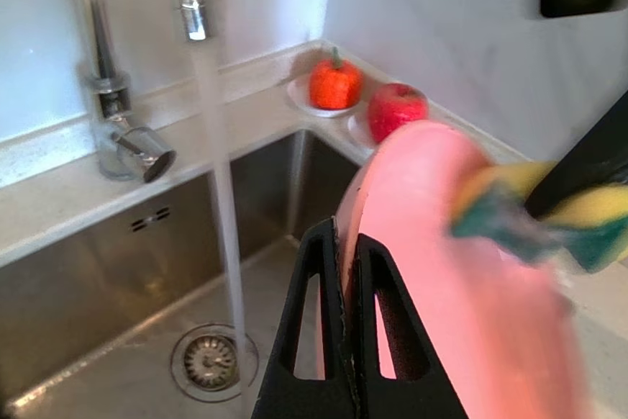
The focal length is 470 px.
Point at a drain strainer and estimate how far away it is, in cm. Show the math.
Pixel: (206, 358)
Edge pixels: (214, 324), (214, 402)
Apparent span = 402 - 324 = 78 px
Real span ≈ 11.7 cm
Depth = focal length × real span / apparent span = 470 × 11.7 / 78 = 70.5 cm
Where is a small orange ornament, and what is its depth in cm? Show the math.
Pixel: (337, 75)
Edge pixels: (314, 106), (354, 66)
Apparent span = √((354 - 314)² + (106 - 66)²) = 57 px
Real span ≈ 7.7 cm
Depth = focal length × real span / apparent span = 470 × 7.7 / 57 = 63.5 cm
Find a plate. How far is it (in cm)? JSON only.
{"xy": [298, 86], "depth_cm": 69.8}
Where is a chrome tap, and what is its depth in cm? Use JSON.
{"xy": [136, 155], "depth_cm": 45.1}
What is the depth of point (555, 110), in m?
0.52
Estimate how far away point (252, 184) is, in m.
0.67
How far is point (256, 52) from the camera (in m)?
0.66
